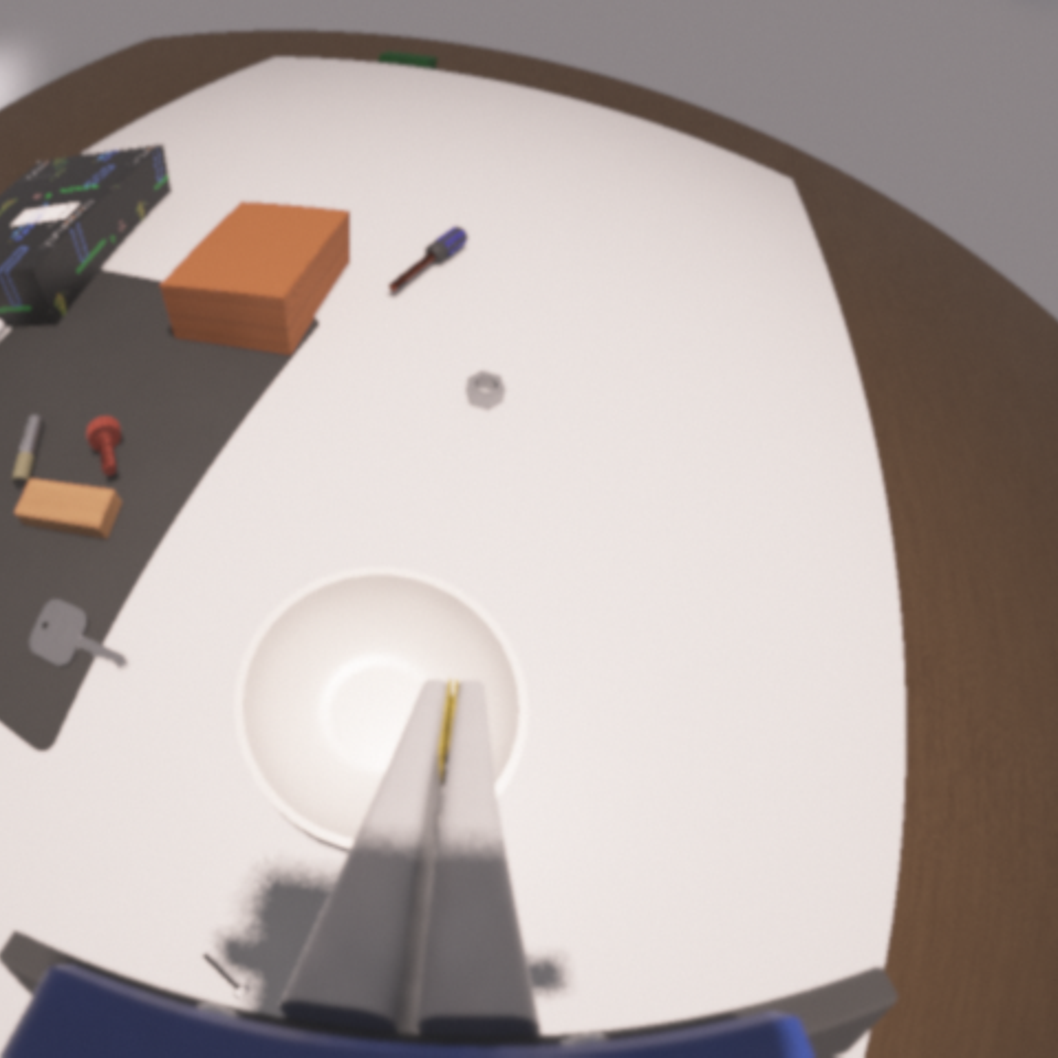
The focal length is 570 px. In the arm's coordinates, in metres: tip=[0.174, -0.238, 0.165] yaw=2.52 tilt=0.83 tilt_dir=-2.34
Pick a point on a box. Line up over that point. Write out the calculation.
Box: pixel (258, 276)
Spot straight below the gripper: (434, 754)
Error right in the picture ≈ -0.113 m
Error up in the picture ≈ 0.230 m
Picture right, in the arm's axes = (cos(yaw), sin(yaw)) = (cos(2.52), sin(2.52)) = (-0.813, 0.582)
Picture up, in the arm's axes = (-sin(yaw), cos(yaw)) = (-0.582, -0.813)
Move = error right × picture right + error up × picture up = -0.113 × (-0.813, 0.582) + 0.230 × (-0.582, -0.813) = (-0.042, -0.253) m
Target = tip + move = (0.174, -0.238) + (-0.042, -0.253) = (0.132, -0.491) m
Distance to move = √((-0.042)² + (-0.253)²) = 0.256 m
Lined up before the move (within 0.02 m)? 0.256 ≥ 0.02, so no
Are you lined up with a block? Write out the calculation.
Block: pixel (69, 508)
Spot straight below the gripper: (434, 754)
Error right in the picture ≈ -0.183 m
Error up in the picture ≈ 0.091 m
Picture right, in the arm's axes = (cos(yaw), sin(yaw)) = (cos(2.52), sin(2.52)) = (-0.813, 0.582)
Picture up, in the arm's axes = (-sin(yaw), cos(yaw)) = (-0.582, -0.813)
Move = error right × picture right + error up × picture up = -0.183 × (-0.813, 0.582) + 0.091 × (-0.582, -0.813) = (0.096, -0.180) m
Target = tip + move = (0.174, -0.238) + (0.096, -0.180) = (0.270, -0.418) m
Distance to move = √(0.096² + (-0.180)²) = 0.204 m
Lined up (within 0.02 m)? 0.204 ≥ 0.02, so no
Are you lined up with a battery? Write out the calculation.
Battery: pixel (27, 450)
Spot straight below the gripper: (434, 754)
Error right in the picture ≈ -0.234 m
Error up in the picture ≈ 0.128 m
Picture right, in the arm's axes = (cos(yaw), sin(yaw)) = (cos(2.52), sin(2.52)) = (-0.813, 0.582)
Picture up, in the arm's axes = (-sin(yaw), cos(yaw)) = (-0.582, -0.813)
Move = error right × picture right + error up × picture up = -0.234 × (-0.813, 0.582) + 0.128 × (-0.582, -0.813) = (0.116, -0.240) m
Target = tip + move = (0.174, -0.238) + (0.116, -0.240) = (0.290, -0.478) m
Distance to move = √(0.116² + (-0.240)²) = 0.267 m
Lined up (within 0.02 m)? 0.267 ≥ 0.02, so no
